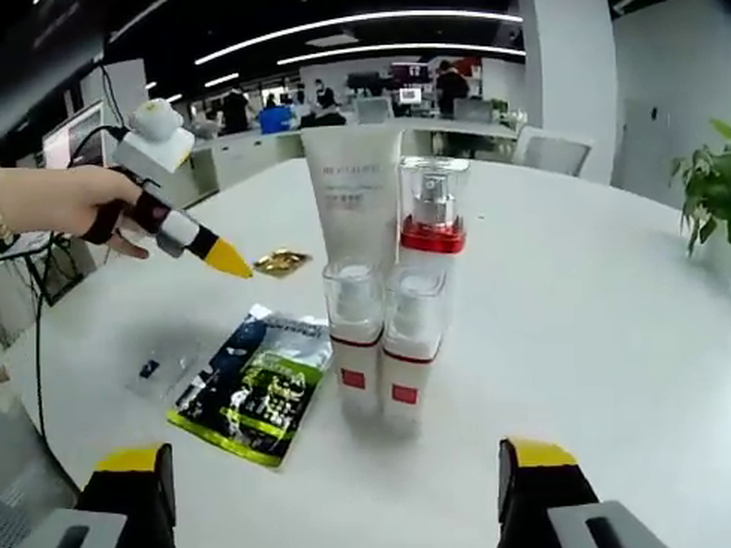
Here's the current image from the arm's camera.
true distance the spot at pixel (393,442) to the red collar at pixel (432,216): 151 mm
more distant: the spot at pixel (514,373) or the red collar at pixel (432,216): the spot at pixel (514,373)
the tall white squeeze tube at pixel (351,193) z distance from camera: 189 mm
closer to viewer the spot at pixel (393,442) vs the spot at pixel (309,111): the spot at pixel (393,442)
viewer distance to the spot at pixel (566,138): 947 mm
